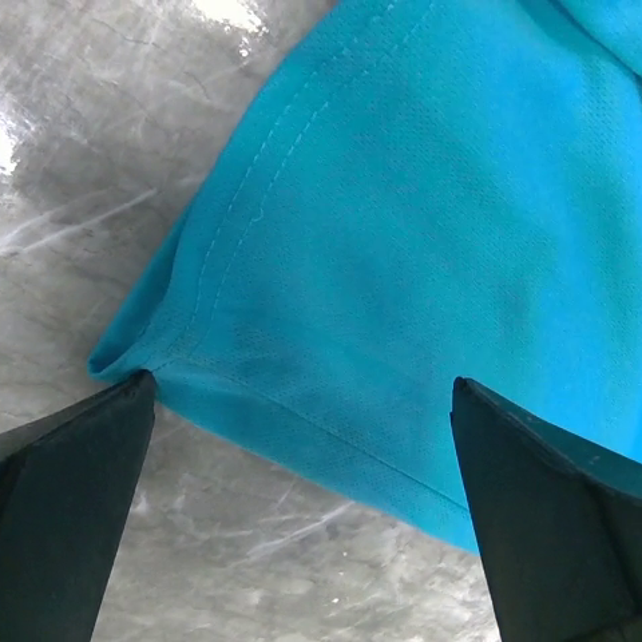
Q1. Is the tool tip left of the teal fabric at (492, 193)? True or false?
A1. True

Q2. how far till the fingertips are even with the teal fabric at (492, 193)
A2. ~4.3 centimeters

